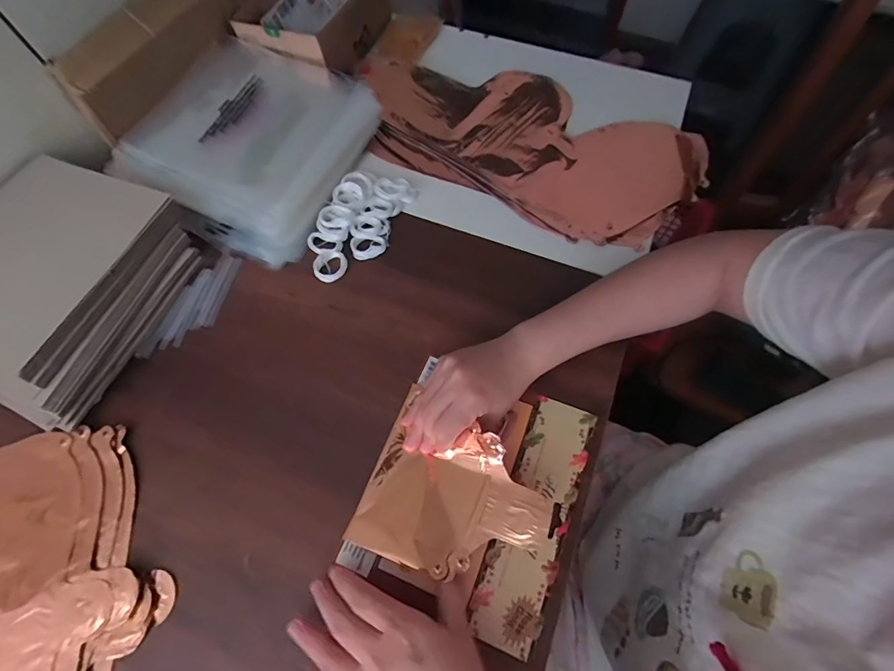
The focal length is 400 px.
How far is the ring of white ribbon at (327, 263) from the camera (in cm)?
42.6
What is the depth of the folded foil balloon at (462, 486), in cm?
31.8
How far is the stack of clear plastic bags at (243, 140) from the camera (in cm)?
46.7
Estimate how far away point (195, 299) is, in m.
0.400
